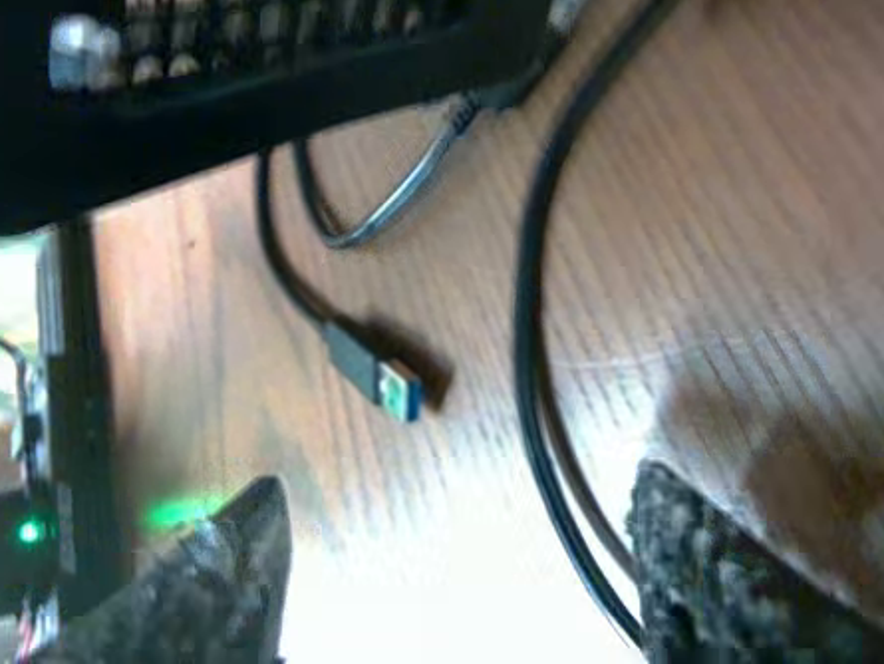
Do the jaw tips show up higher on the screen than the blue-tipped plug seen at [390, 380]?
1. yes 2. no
2
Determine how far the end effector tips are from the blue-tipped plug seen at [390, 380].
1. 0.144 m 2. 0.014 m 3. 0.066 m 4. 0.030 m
3
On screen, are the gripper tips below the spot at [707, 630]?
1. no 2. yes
1
